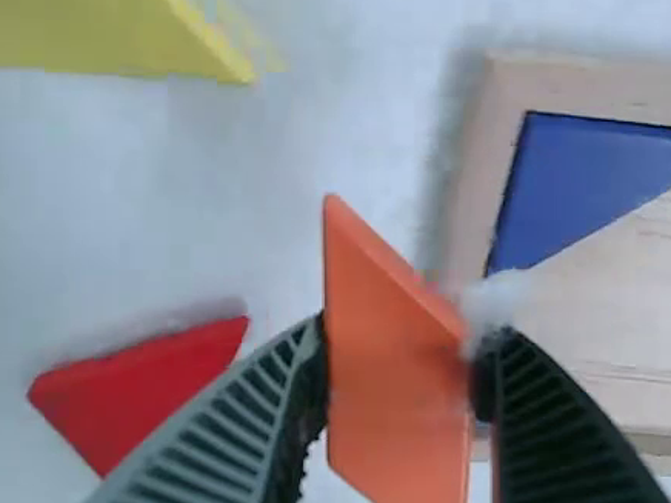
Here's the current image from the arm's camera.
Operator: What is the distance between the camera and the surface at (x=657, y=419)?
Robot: 7.9 inches, roughly.
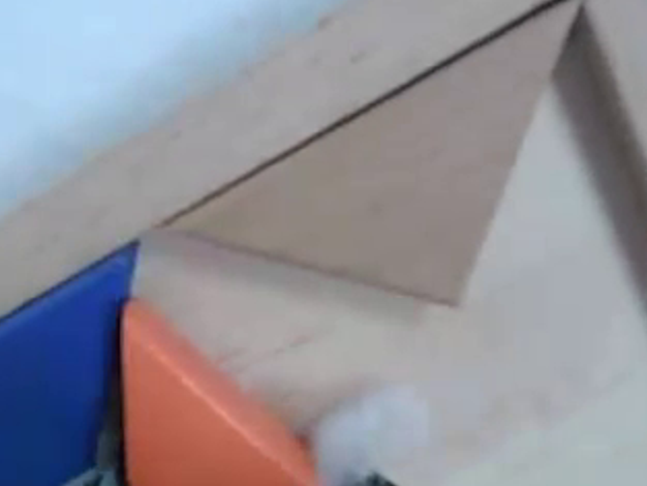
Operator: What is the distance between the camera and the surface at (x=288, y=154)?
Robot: 4.2 inches, roughly.
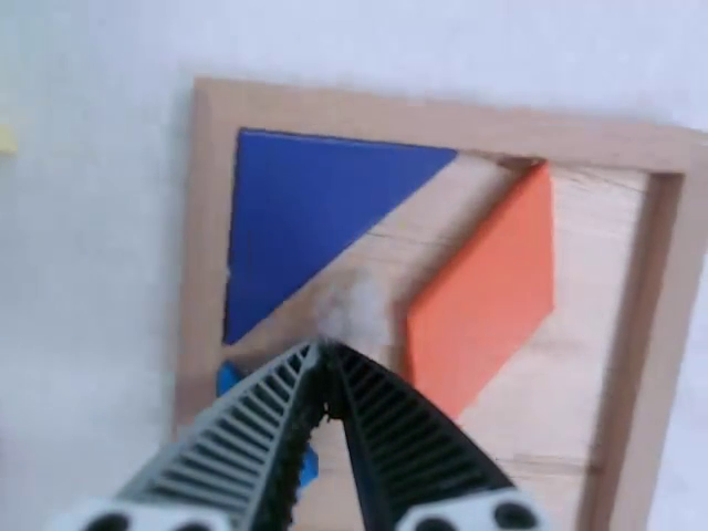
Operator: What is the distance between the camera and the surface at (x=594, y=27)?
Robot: 4.7 inches, roughly.
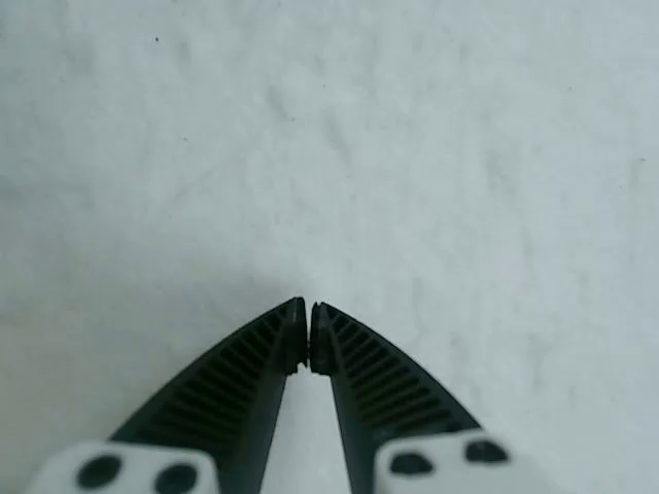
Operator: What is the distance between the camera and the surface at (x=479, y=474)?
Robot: 2.9 inches, roughly.
